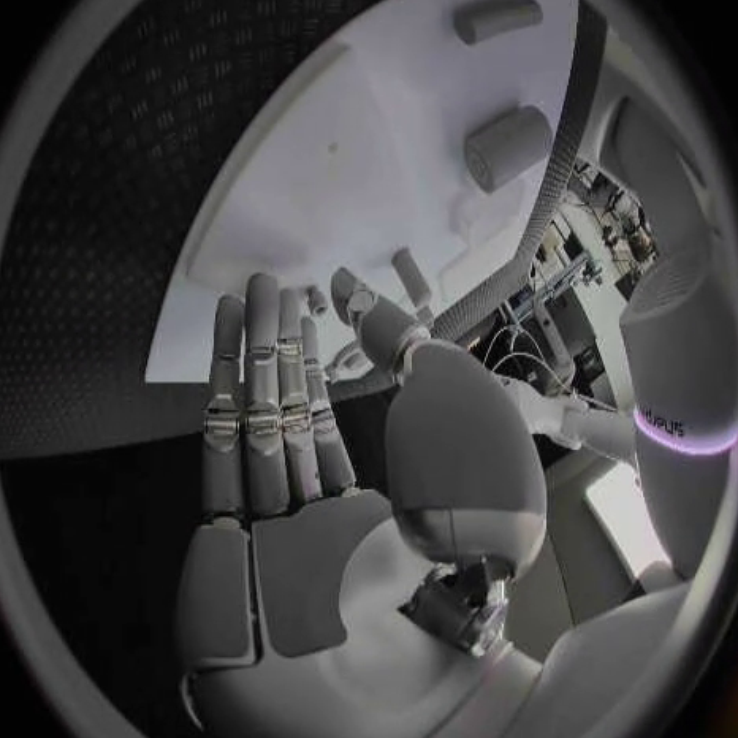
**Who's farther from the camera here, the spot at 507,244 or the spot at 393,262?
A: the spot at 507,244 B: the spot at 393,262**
A

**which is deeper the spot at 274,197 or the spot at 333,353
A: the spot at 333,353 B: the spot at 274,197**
A

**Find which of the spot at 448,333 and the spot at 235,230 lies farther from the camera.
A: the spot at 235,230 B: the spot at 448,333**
B

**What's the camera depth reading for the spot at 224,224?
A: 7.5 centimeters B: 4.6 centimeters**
A

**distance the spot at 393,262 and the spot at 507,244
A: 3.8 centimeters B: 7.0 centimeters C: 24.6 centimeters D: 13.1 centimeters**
C

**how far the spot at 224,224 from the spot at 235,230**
0.7 centimeters

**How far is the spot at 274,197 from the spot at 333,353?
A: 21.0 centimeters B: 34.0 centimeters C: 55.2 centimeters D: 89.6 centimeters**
A

